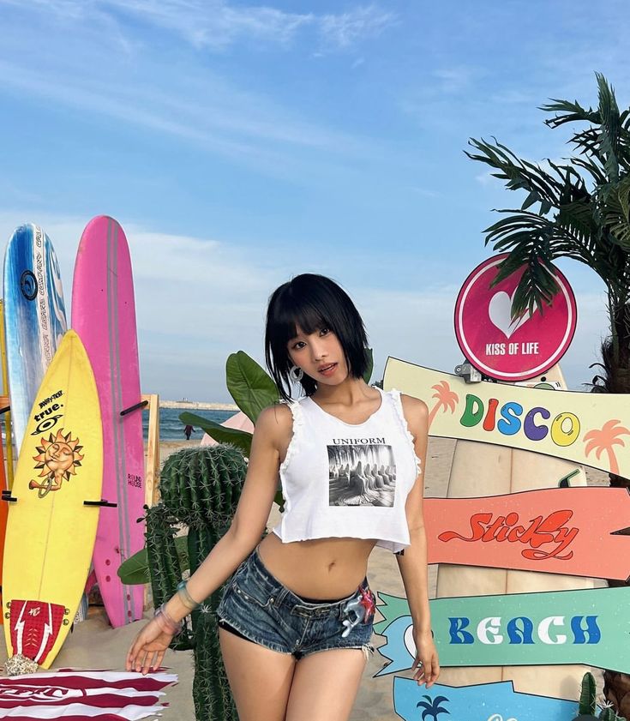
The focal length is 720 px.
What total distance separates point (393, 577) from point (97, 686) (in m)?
3.02

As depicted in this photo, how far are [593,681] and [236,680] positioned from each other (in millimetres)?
1945

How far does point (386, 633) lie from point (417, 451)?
6.07ft

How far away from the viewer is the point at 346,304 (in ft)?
6.11

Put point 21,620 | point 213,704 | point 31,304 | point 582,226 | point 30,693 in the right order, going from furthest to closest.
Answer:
point 31,304 > point 21,620 > point 30,693 > point 582,226 > point 213,704

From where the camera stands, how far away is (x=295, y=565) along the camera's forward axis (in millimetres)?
1800

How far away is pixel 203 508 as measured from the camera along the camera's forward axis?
9.14ft

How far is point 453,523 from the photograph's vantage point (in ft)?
11.3

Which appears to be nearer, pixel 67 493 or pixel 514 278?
pixel 514 278

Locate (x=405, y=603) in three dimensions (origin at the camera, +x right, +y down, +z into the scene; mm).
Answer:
(433, 1168, 3451)

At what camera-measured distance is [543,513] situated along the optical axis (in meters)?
3.32

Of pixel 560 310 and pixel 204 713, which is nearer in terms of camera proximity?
pixel 204 713

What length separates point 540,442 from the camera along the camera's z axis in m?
3.39

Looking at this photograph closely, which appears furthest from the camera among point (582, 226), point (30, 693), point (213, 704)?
point (30, 693)

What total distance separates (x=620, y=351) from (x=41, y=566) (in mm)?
4350

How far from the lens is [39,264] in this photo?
6793mm

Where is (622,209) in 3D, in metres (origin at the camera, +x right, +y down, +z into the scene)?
(1.38, -0.68, 3.21)

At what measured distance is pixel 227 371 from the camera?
135 inches

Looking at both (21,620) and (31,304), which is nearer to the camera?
(21,620)

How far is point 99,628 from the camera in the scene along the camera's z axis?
232 inches

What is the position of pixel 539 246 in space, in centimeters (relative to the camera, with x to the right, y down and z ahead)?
(108, -55, 346)

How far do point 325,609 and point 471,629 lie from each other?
1843 mm

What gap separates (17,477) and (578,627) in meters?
4.22
